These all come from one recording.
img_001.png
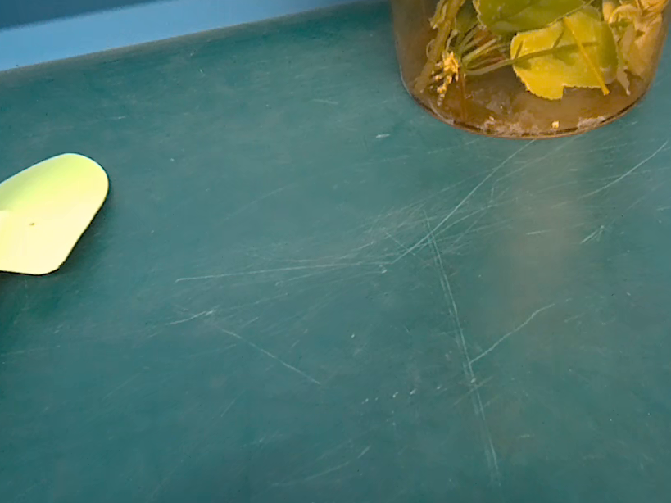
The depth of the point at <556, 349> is 178 millimetres.
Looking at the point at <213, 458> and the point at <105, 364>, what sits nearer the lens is the point at <213, 458>.
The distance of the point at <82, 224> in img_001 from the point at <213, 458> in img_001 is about 124 millimetres.
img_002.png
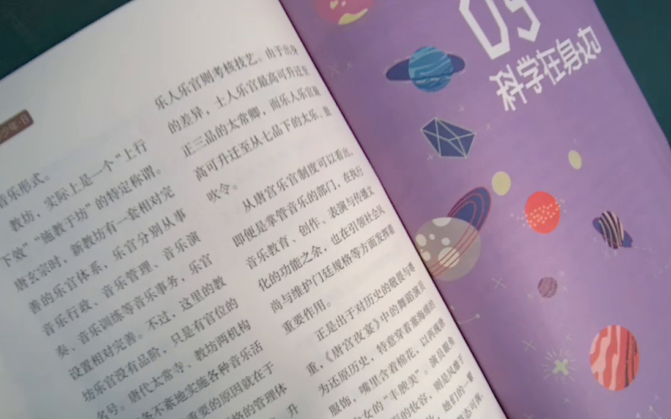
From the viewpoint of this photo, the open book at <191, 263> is 136 millimetres away.
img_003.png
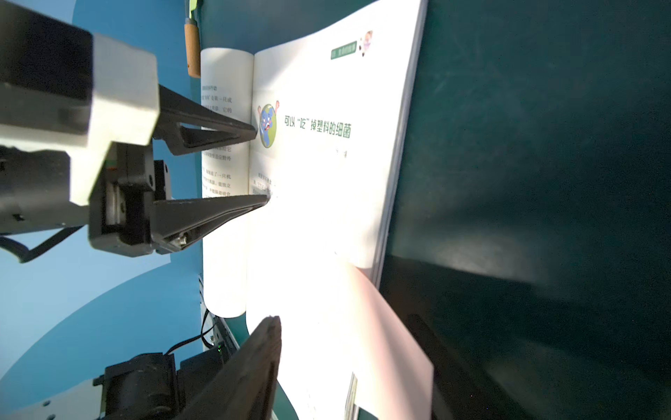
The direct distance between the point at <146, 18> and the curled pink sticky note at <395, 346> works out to 760 millimetres.
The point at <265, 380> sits 79 millimetres from the camera.
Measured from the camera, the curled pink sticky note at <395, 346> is 81 millimetres away.
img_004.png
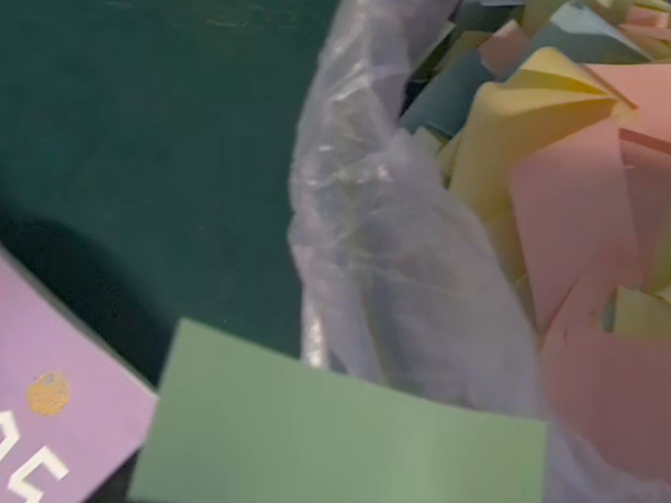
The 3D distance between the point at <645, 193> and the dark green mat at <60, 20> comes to 329 millimetres.
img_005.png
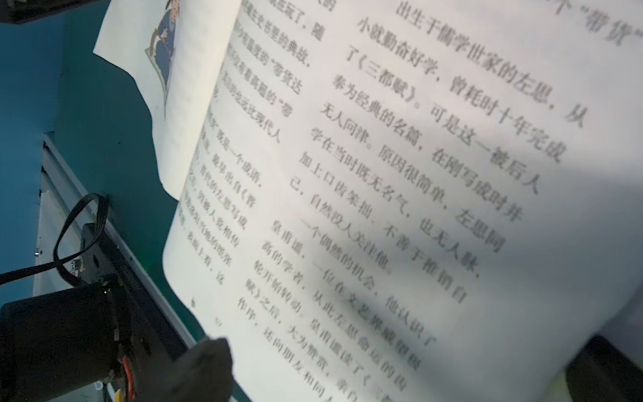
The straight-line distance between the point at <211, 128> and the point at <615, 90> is 153 millimetres.
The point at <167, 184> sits 257 millimetres from the camera.
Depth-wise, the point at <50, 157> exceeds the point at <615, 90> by 441 millimetres.
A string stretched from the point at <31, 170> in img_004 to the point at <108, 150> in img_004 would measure 38 millimetres.
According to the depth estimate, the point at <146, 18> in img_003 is 525 millimetres from the camera.
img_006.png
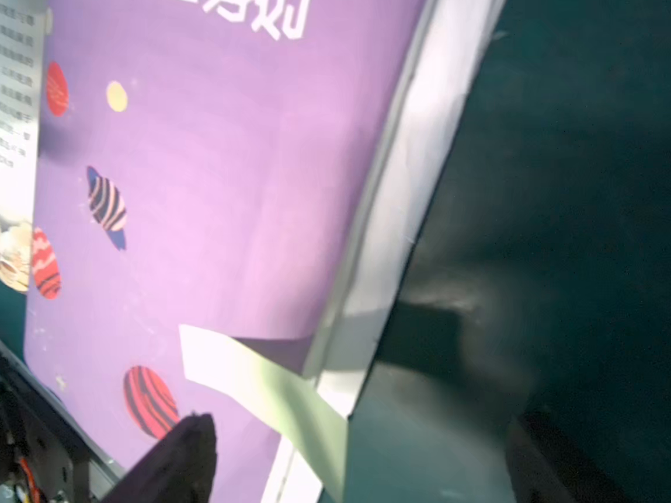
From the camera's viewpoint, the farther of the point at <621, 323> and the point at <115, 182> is the point at <115, 182>.
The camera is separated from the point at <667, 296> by 80 millimetres.
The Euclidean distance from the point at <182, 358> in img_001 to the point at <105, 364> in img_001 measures 27 millimetres.
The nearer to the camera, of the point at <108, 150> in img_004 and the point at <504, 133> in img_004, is the point at <504, 133> in img_004.
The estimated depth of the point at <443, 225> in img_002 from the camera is 163 millimetres.
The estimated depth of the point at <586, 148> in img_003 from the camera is 59 millimetres.
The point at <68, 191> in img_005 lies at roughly 456 millimetres from the camera.
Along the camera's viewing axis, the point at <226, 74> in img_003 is 207 millimetres out.
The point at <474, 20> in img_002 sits 171 millimetres from the camera.
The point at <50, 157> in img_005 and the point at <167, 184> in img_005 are 335 millimetres apart.
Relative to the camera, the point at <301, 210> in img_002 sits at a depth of 148 millimetres.
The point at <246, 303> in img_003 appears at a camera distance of 275 millimetres.
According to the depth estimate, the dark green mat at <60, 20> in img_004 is 407 millimetres from the camera.
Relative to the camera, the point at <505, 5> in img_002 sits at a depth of 178 millimetres.
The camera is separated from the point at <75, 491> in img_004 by 382 millimetres.
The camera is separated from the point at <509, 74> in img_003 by 70 millimetres.
